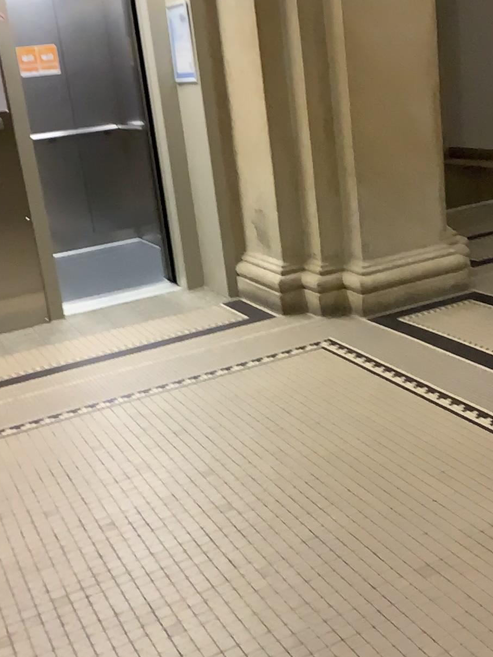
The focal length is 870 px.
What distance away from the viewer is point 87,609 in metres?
2.38

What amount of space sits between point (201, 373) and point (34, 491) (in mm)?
1123

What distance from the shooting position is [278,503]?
2.81 metres

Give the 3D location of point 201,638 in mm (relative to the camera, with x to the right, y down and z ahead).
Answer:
(-112, 770, 2207)

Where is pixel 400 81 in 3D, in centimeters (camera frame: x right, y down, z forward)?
(81, -130, 448)

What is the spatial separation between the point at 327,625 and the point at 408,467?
0.86 metres

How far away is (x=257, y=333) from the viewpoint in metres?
4.43

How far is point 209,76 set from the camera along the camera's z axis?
4.91m

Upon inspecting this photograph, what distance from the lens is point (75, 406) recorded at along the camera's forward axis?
386cm

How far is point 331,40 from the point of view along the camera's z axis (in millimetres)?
4293

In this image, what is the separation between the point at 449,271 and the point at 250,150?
131 cm

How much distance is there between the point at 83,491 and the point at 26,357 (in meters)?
1.66

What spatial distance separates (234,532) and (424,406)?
1.07 meters

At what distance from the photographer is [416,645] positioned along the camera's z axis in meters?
2.07

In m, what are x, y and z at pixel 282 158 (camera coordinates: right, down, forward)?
(0.20, -0.93, 4.70)

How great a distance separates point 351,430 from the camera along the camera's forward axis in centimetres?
325

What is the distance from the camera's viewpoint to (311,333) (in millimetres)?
4339
